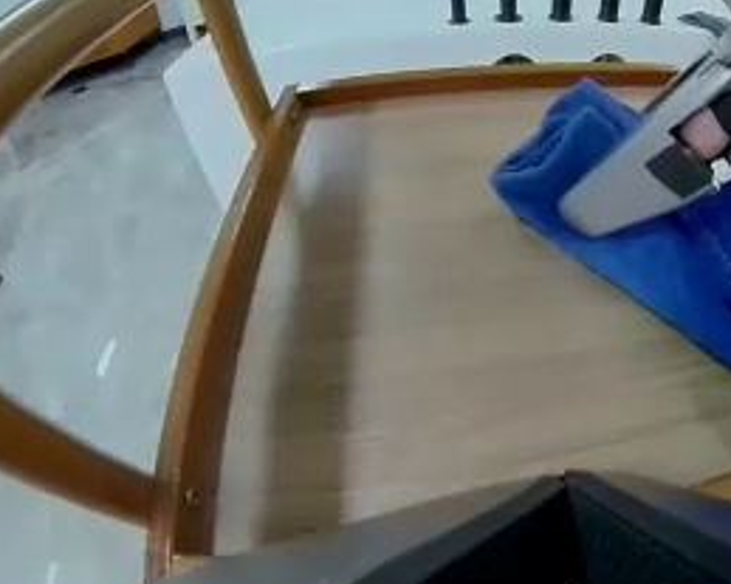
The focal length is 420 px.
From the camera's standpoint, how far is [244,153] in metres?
0.972

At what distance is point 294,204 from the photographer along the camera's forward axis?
0.821 ft

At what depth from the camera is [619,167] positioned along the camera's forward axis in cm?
12.7

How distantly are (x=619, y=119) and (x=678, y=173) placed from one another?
0.169 feet

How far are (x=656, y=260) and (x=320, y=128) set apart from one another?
23.4 centimetres

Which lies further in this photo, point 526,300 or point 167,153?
point 167,153

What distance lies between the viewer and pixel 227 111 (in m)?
0.901

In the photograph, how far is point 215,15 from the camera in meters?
0.237

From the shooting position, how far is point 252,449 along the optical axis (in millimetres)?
169

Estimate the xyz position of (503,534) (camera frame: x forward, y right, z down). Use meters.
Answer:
(0.079, 0.024, 0.050)

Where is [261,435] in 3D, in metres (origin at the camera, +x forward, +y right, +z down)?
(0.171, -0.041, 0.054)

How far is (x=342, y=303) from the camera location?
7.82 inches

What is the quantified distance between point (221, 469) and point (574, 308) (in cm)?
15.3

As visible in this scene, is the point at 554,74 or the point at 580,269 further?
the point at 554,74

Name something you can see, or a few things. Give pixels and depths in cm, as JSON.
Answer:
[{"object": "blue cloth", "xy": [712, 280], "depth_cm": 12.3}]

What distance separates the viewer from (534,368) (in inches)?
6.05

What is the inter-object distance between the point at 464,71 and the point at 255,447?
0.263 metres

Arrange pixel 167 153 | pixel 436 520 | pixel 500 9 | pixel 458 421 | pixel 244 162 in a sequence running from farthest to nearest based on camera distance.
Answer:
1. pixel 167 153
2. pixel 244 162
3. pixel 500 9
4. pixel 458 421
5. pixel 436 520
